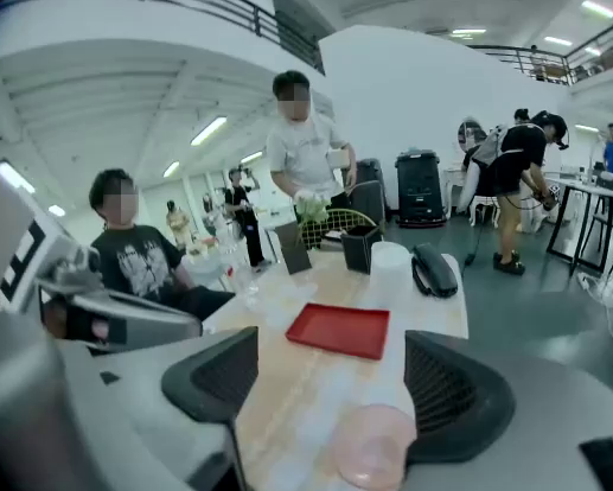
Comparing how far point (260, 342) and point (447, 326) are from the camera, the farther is point (260, 342).
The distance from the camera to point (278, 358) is 316 millimetres.
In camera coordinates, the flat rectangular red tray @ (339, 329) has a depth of 335 millimetres.
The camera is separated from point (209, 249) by 1878 millimetres.
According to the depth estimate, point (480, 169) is 891 millimetres from the camera.
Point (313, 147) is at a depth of 925 millimetres.
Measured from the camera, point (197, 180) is 4675 millimetres away.
